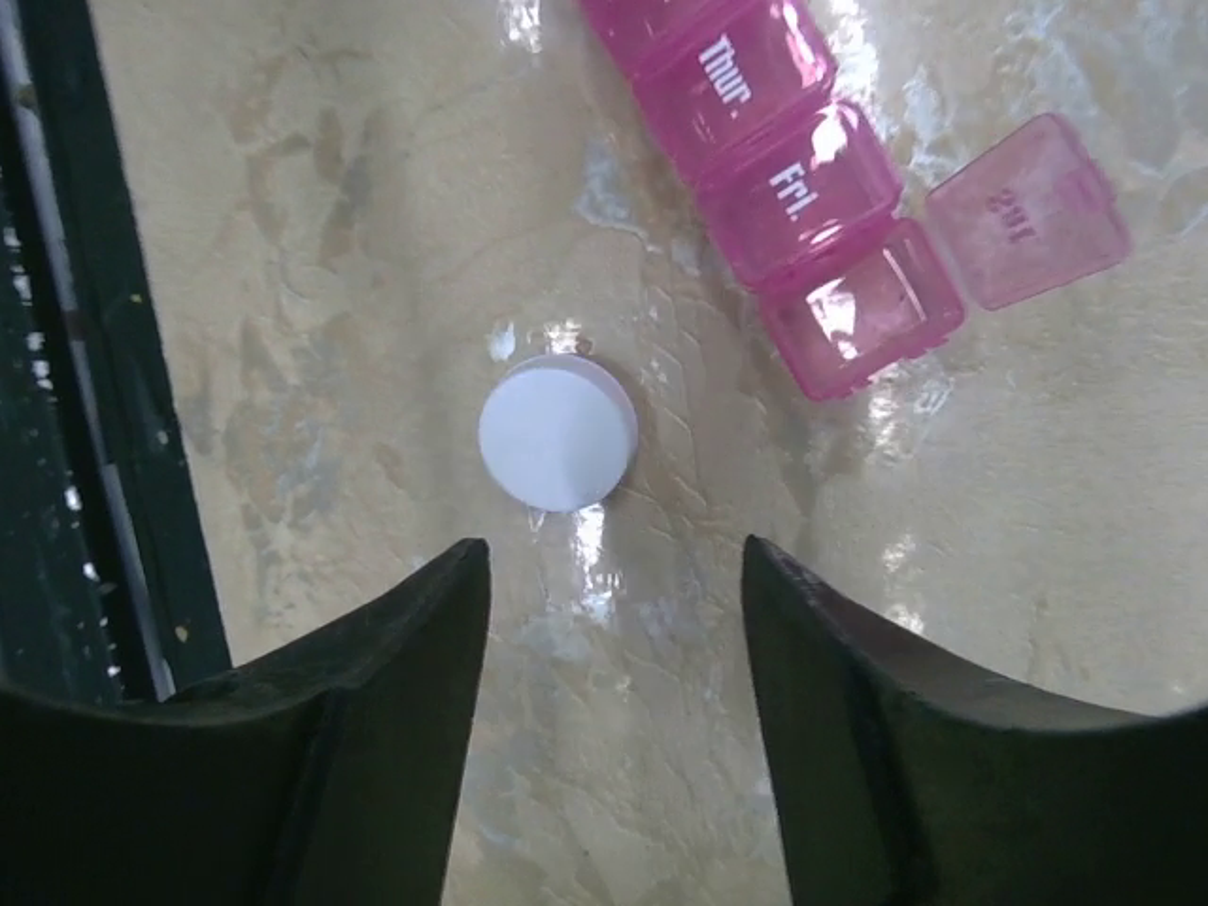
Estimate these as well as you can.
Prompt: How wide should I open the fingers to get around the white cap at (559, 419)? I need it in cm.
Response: Best guess: 3.9 centimeters.

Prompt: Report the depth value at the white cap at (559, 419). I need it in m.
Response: Roughly 0.181 meters from the viewpoint.

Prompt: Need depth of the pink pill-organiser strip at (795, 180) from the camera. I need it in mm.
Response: I'd say 159 millimeters.

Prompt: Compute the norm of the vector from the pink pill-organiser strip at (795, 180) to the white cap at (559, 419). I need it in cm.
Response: About 7.6 centimeters, straight-line.

